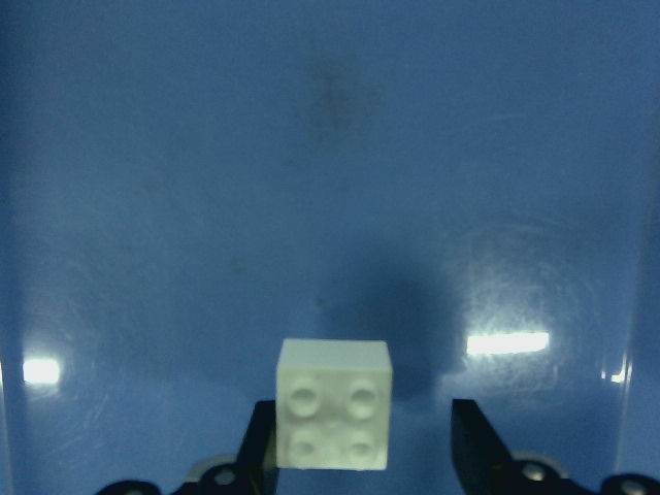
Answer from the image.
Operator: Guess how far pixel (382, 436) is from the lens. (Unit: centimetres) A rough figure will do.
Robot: approximately 13 centimetres
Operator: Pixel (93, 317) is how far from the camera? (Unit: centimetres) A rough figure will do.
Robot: approximately 16 centimetres
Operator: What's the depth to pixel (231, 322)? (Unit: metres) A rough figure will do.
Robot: approximately 0.16 metres
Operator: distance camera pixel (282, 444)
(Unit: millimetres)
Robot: approximately 128 millimetres
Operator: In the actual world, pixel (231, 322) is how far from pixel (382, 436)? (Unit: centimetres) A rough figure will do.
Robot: approximately 6 centimetres
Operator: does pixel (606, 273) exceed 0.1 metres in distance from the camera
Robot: yes
